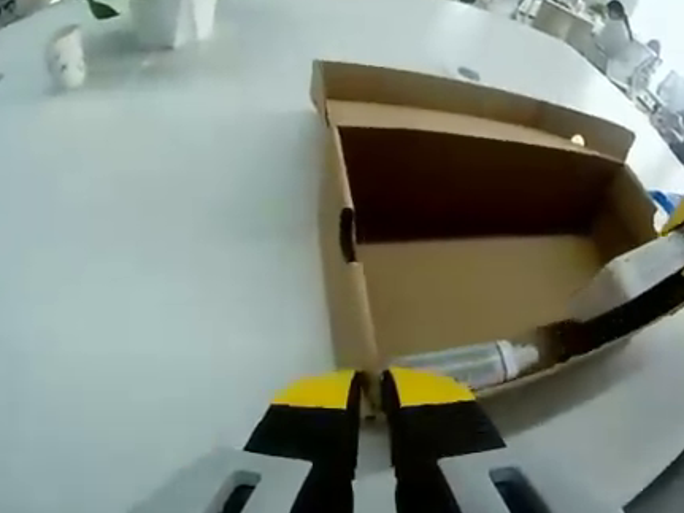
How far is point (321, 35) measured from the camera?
454 millimetres

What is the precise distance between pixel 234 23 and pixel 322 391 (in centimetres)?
59.4

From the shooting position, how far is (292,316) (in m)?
0.21

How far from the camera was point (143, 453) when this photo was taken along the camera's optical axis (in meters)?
0.15

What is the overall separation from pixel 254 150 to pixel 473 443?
28.8cm

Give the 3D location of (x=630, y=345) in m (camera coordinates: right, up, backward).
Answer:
(0.275, -0.098, -0.227)

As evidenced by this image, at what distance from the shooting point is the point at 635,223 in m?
0.23

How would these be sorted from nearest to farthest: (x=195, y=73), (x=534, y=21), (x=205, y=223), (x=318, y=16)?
1. (x=205, y=223)
2. (x=195, y=73)
3. (x=318, y=16)
4. (x=534, y=21)

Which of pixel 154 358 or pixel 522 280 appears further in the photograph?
pixel 522 280

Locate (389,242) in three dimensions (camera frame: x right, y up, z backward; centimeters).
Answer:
(3.6, 1.1, -25.2)

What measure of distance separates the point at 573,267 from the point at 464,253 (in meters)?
0.12

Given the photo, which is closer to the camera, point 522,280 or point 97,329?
point 97,329

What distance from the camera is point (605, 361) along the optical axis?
217 millimetres

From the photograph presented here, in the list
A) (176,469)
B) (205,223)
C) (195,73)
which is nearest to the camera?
(176,469)

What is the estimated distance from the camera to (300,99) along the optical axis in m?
0.34

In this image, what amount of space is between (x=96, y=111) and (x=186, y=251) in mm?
258

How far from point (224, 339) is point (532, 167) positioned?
0.25 m

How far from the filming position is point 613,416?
0.19 m

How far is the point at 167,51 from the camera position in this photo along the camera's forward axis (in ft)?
1.25

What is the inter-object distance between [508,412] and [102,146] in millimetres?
430

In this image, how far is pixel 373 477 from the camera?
166 mm

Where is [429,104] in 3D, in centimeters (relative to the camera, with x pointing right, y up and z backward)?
(9.4, 16.7, -33.1)

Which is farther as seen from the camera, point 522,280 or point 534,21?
point 534,21
